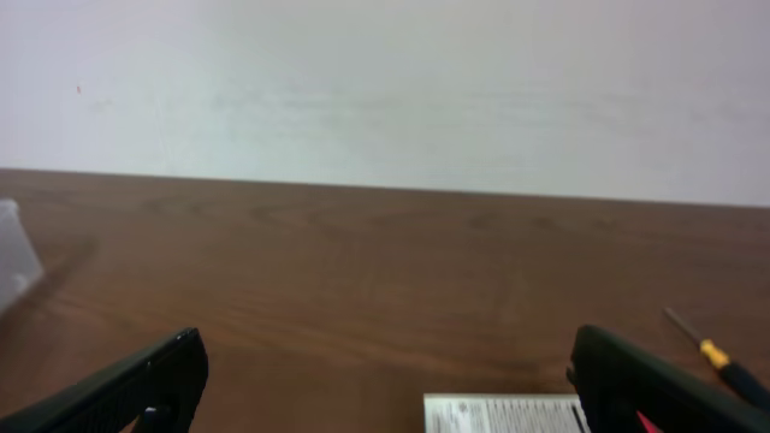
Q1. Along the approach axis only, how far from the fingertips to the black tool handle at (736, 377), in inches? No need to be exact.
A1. Approximately 6in.

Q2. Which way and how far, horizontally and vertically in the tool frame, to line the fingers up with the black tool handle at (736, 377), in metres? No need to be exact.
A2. Right: 0.29m and down: 0.18m.

